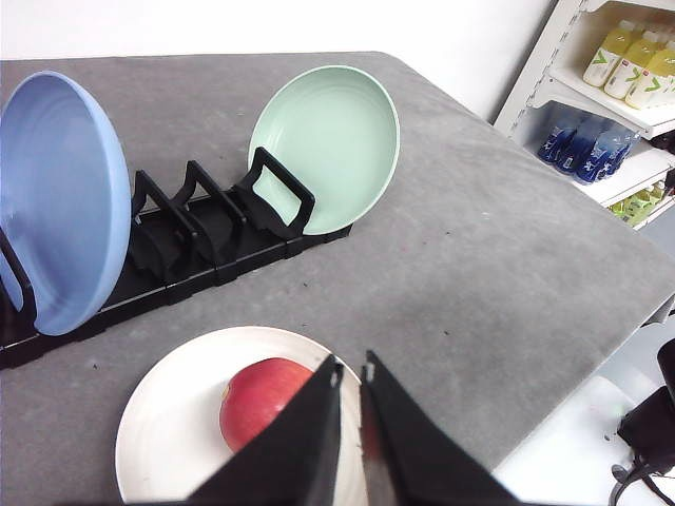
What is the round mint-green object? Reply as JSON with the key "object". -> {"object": "plate"}
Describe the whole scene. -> A grey tabletop holds a black rack with a blue plate and a light green plate standing in it, and a white plate with a round red fruit lies in front. Dark gripper fingers reach in from the bottom edge. In the background at the upper right, white shelves hold bottled drinks.
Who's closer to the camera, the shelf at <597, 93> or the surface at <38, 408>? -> The surface at <38, 408>
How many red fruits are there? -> Just one
